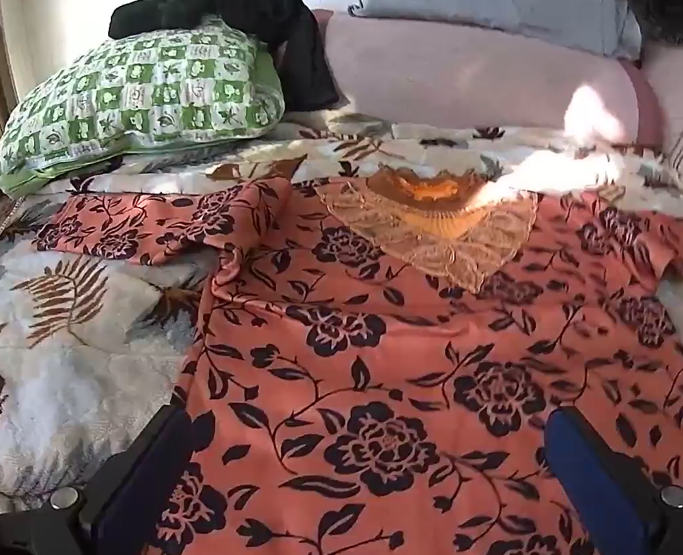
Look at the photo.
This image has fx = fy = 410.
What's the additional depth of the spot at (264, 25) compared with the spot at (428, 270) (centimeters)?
approximately 21.2 centimetres

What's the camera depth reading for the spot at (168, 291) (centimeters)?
approximately 37.0 centimetres

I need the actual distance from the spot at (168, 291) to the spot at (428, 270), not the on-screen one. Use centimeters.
approximately 25.5 centimetres

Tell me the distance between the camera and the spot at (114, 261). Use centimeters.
approximately 41.3 centimetres

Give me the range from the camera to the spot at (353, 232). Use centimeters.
approximately 44.9 centimetres

